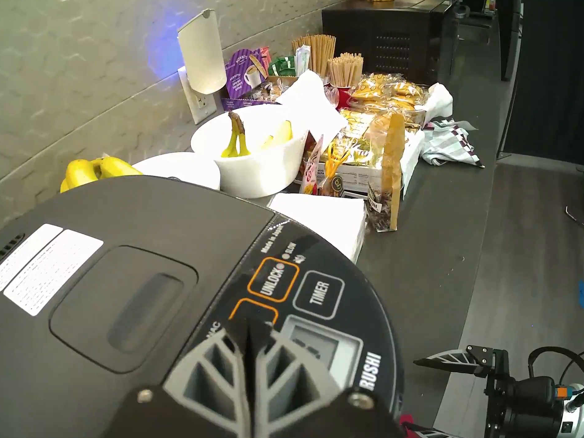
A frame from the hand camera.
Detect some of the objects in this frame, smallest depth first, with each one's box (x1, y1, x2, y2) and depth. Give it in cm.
1. yellow banana: [66, 159, 98, 189]; 39.3 cm
2. yellow banana: [100, 156, 141, 179]; 41.7 cm
3. white bowl: [133, 152, 220, 190]; 48.6 cm
4. white bowl: [191, 104, 308, 198]; 51.7 cm
5. brown snack bag: [367, 112, 405, 232]; 53.1 cm
6. yellow banana: [261, 120, 293, 149]; 59.9 cm
7. brown snack bag: [319, 144, 346, 197]; 61.8 cm
8. wooden stir stick bundle: [292, 35, 336, 78]; 81.6 cm
9. wooden stir stick bundle: [328, 53, 363, 88]; 83.3 cm

